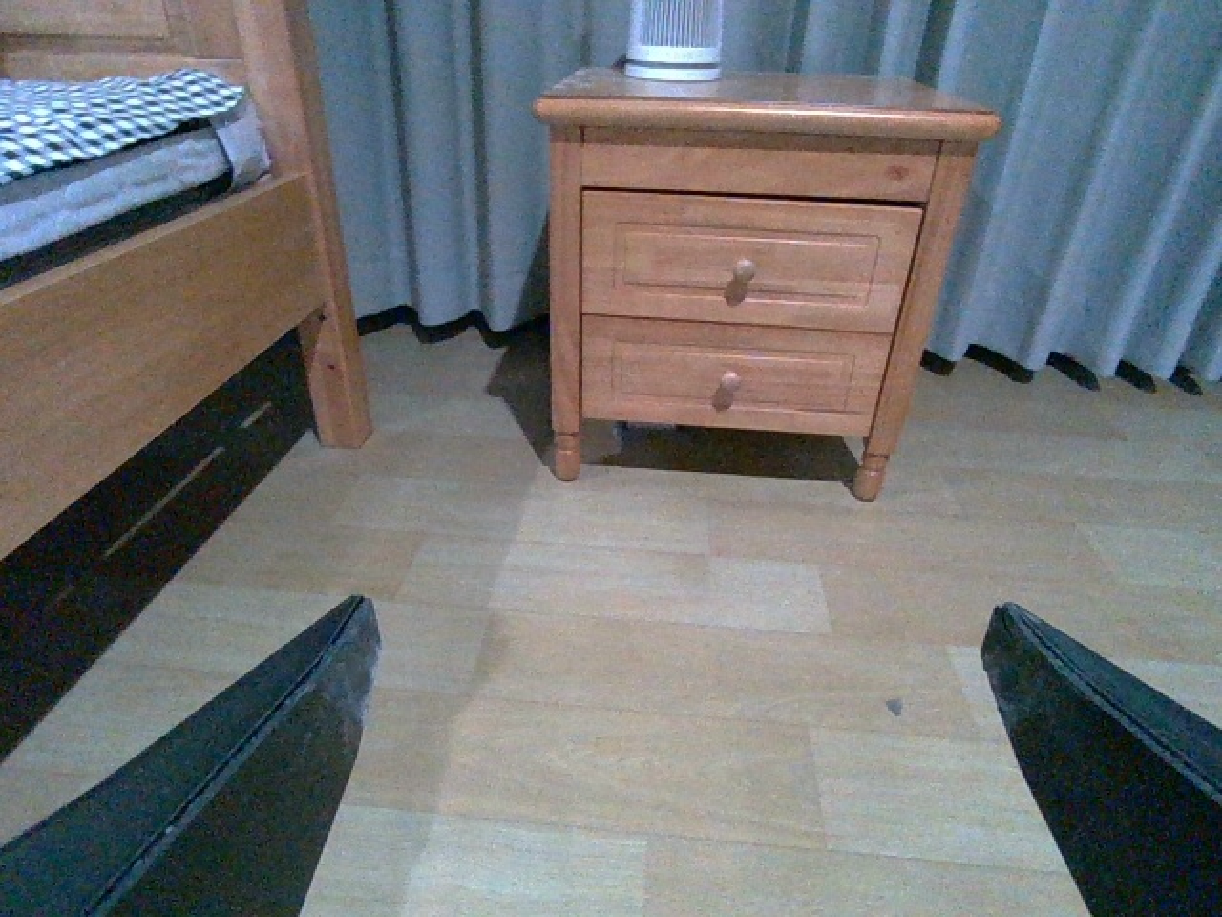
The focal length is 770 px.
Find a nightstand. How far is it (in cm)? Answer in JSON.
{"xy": [753, 224], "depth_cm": 81.3}
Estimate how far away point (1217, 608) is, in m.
0.859
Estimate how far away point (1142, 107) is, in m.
1.083
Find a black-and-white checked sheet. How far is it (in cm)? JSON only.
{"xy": [52, 123], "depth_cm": 58.7}
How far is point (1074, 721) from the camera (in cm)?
8.3
